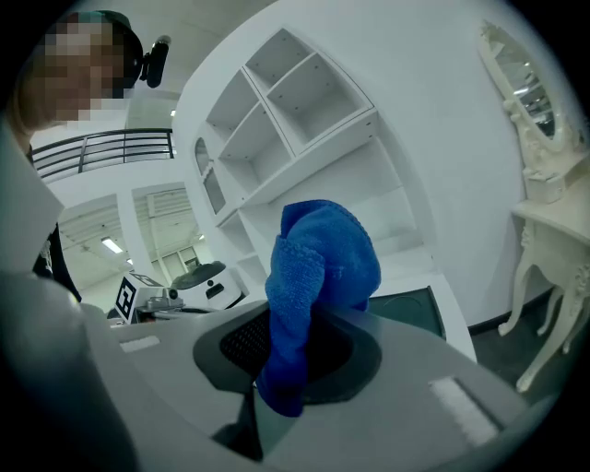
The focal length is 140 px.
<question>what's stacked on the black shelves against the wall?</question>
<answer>the shelves are actually white, and they look empty.</answer>
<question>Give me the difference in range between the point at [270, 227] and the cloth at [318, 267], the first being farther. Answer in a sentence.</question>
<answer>My estimate is 73.7 cm.</answer>
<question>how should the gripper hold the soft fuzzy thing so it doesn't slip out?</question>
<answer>pinch a thick bunched part firmly</answer>
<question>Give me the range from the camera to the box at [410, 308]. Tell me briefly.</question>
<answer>Looks like 21.0 cm.</answer>
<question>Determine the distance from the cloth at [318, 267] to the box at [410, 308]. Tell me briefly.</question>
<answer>About 28.7 cm, straight-line.</answer>
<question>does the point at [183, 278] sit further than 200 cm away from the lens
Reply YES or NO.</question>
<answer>NO.</answer>
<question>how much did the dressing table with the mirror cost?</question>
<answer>can't tell from a photo</answer>
